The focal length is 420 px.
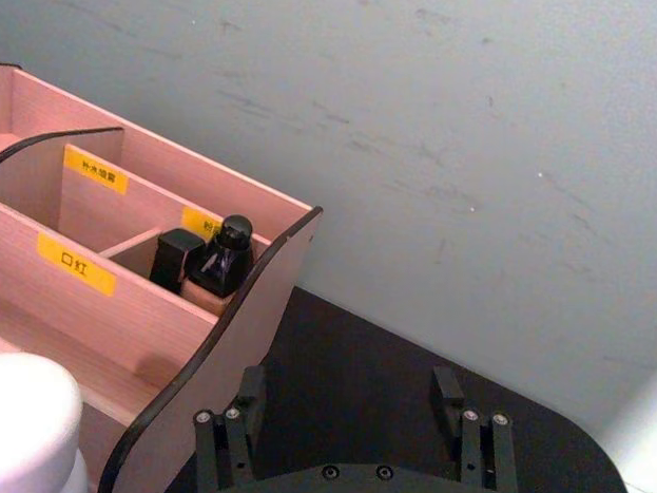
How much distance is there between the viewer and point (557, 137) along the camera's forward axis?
34.8 centimetres

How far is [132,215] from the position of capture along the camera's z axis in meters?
0.272

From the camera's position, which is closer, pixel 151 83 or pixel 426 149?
pixel 426 149

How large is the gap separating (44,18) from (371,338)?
0.483 metres

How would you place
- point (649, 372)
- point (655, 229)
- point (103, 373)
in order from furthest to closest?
point (649, 372), point (655, 229), point (103, 373)

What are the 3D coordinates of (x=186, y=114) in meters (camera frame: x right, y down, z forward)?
(-0.149, -0.138, 0.433)

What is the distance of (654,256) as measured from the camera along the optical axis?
1.177 feet

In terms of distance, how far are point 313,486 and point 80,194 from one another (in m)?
0.261

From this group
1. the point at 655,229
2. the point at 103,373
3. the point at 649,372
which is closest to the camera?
the point at 103,373

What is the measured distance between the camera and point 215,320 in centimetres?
20.4

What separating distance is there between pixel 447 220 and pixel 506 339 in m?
0.141

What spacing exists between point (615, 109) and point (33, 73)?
1.930 feet

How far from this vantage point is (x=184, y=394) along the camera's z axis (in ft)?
0.590

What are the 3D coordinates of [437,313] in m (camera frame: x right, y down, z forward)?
(0.113, 0.069, 0.432)

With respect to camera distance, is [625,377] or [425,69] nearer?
[425,69]

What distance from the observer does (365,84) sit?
0.375 m

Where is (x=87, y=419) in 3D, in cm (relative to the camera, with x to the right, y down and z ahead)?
(-9.6, 6.9, 16.4)

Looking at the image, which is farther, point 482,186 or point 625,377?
point 625,377

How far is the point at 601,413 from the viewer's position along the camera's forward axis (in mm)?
423

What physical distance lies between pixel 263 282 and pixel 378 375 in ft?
0.657

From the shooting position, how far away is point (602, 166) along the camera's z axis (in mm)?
346

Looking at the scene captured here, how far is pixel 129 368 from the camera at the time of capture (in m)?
0.232

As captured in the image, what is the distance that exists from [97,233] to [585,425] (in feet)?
1.629
